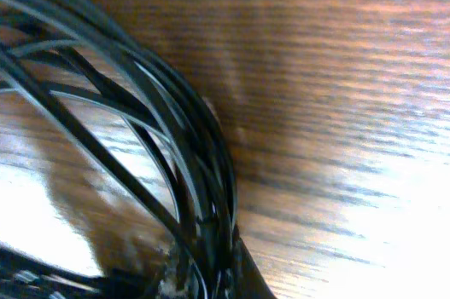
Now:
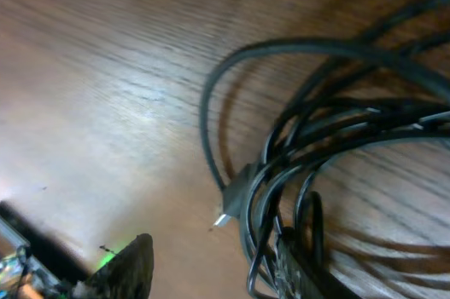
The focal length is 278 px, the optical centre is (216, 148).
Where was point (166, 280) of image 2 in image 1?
out of view
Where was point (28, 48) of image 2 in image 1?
out of view
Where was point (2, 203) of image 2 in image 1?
out of view
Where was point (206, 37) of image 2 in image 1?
out of view
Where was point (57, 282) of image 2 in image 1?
out of view
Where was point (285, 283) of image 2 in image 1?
on the gripper
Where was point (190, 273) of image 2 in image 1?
out of view
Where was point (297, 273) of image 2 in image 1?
on the gripper
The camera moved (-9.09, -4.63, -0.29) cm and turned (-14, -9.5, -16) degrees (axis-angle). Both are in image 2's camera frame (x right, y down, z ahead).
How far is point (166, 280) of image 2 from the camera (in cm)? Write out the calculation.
In image 1: out of view, so can't triangulate
Estimated depth: about 25.0 cm
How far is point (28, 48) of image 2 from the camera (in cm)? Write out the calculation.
In image 1: out of view, so can't triangulate
Estimated depth: about 19.6 cm
